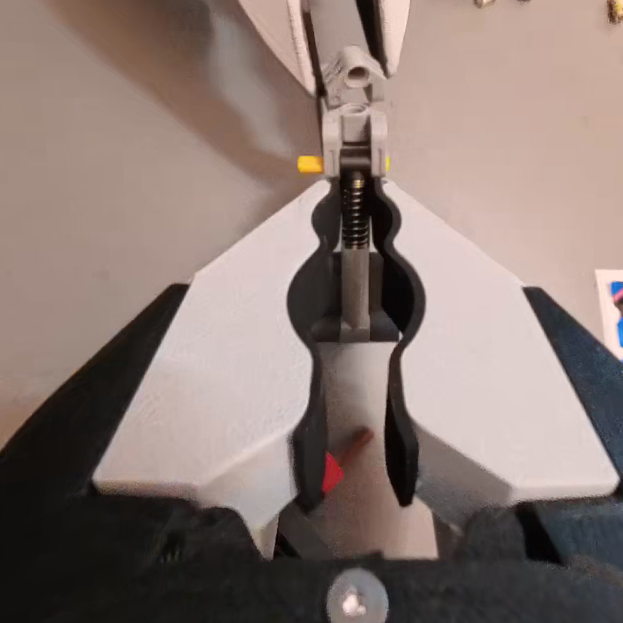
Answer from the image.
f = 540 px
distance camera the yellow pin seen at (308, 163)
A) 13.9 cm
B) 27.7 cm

A)

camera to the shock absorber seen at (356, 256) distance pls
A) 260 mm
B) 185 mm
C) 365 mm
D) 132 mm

D)

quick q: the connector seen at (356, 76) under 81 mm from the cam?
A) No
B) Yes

A)

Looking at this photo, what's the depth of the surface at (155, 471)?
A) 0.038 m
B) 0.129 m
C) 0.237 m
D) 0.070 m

D)

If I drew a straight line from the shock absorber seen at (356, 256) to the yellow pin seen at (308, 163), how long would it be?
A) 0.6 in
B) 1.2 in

B)

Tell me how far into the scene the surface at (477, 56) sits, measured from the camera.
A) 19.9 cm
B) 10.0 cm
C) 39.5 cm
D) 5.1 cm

A)

